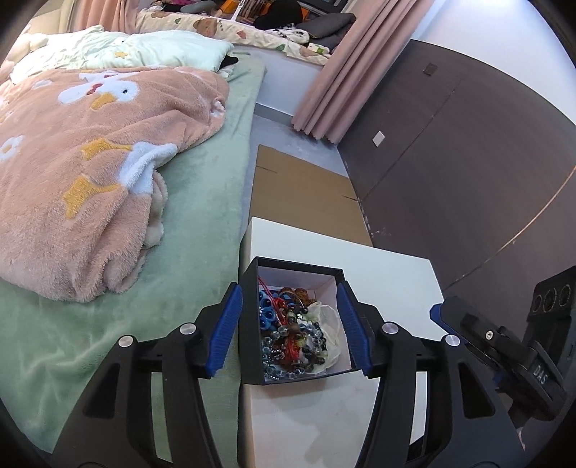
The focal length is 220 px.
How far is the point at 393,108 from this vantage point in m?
1.173

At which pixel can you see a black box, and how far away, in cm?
(299, 265), 22.3 cm

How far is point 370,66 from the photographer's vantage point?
1158 mm

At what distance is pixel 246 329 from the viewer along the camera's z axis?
0.608ft

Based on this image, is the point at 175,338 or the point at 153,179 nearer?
the point at 175,338

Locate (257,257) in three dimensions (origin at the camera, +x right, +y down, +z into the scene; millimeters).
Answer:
(-28, 24, 201)

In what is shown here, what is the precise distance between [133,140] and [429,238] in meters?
1.031

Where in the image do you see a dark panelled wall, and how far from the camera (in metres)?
(468,162), 0.674 metres

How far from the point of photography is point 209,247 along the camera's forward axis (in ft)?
0.845

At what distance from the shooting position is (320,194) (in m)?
1.240

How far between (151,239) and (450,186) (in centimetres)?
104.1

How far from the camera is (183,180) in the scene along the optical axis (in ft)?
0.978

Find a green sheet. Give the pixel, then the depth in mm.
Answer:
(202,216), 277 mm

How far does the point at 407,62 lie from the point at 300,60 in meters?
0.772

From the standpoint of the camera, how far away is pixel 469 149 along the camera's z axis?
66.8cm

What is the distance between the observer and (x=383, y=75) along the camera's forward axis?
3.945ft

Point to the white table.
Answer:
[324, 241]

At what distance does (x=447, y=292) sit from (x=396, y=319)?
58.4 cm

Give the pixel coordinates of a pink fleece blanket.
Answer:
[90,180]

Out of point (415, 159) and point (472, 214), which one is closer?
point (472, 214)

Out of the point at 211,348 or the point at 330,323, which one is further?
the point at 330,323

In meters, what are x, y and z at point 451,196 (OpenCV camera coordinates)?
(0.698, -0.150, 0.752)
